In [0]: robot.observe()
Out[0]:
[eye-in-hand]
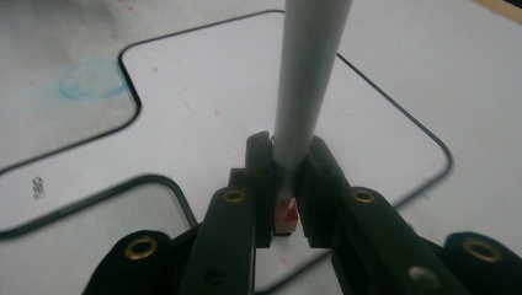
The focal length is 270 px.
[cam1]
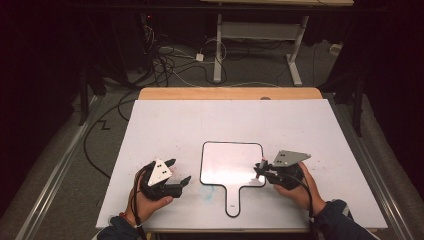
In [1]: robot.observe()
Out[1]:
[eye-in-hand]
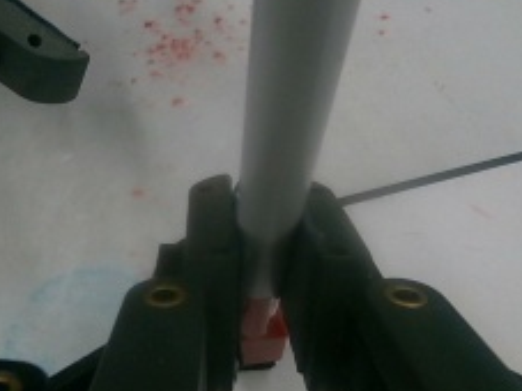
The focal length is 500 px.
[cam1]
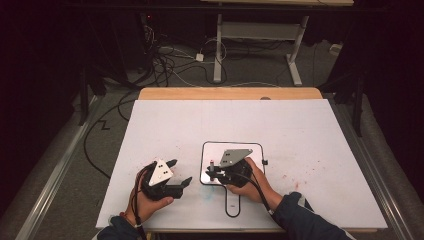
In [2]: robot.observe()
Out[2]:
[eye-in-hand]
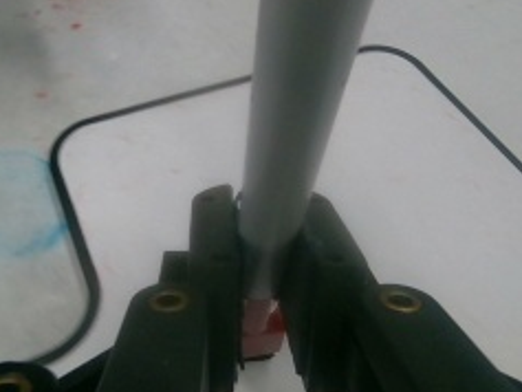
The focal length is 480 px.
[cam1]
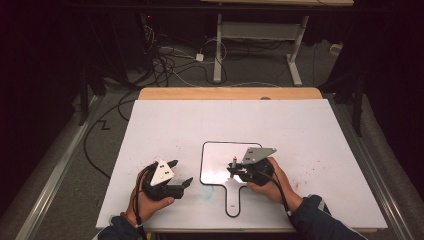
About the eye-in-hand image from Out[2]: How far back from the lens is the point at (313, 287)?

7.8 cm

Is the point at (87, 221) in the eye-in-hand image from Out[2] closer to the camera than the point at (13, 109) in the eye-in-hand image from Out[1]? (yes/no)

yes

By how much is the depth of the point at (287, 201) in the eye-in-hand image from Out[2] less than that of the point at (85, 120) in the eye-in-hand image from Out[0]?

9.0 cm

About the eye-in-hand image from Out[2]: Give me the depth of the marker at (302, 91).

6.2 cm

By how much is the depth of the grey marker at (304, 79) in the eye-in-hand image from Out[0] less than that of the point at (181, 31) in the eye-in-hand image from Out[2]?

15.6 cm

